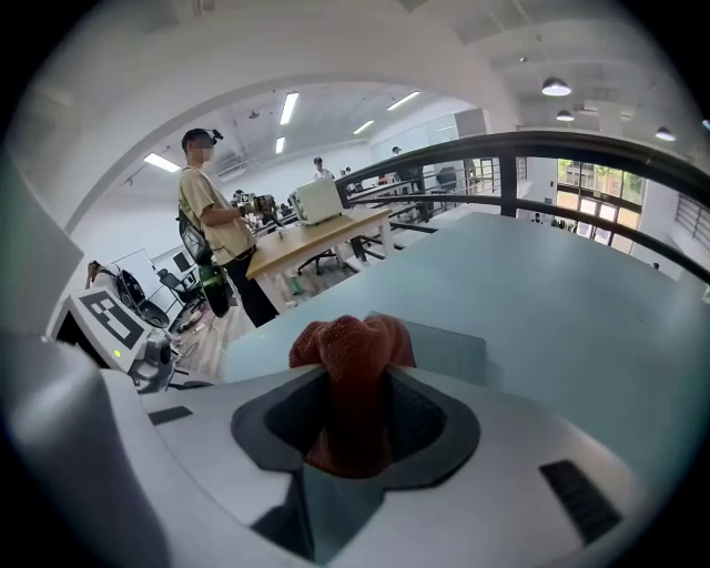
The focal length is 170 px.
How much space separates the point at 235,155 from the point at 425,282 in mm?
6461

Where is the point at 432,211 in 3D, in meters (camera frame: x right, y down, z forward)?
(1.269, -1.199, 2.617)

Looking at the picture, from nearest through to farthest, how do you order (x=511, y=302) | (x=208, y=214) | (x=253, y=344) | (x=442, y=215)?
(x=511, y=302) < (x=253, y=344) < (x=208, y=214) < (x=442, y=215)

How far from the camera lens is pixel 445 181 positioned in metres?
2.73

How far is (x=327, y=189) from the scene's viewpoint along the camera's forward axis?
1014 millimetres

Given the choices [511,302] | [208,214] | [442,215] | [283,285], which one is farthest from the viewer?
[442,215]

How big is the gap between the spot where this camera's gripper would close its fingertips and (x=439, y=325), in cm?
13.9

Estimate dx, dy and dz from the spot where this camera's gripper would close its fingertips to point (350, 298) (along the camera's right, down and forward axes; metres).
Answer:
(-0.008, -0.021, 0.188)

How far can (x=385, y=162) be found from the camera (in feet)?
2.79

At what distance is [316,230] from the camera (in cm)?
94.1

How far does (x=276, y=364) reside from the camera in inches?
8.43

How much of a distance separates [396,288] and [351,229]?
2.024 ft

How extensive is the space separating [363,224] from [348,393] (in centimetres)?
84.3

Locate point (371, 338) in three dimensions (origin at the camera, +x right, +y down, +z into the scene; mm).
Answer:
(8, 35, 96)

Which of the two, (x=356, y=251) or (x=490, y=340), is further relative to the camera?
(x=356, y=251)

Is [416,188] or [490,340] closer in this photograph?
[490,340]

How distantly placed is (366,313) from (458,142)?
2.355 ft

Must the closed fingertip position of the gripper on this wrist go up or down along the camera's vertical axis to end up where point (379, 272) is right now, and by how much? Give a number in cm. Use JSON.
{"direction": "up", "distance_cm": 7.1}

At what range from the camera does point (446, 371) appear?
140 mm

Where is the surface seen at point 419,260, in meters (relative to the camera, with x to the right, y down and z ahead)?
(0.129, -0.043, 0.335)

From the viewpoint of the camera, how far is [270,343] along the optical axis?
25.6 cm

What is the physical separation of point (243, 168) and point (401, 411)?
6.51 meters

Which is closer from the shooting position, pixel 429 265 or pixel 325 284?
pixel 429 265

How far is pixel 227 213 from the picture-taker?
0.82 m

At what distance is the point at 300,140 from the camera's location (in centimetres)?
413.5

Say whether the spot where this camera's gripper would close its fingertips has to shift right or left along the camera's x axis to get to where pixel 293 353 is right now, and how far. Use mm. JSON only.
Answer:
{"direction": "left", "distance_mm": 46}
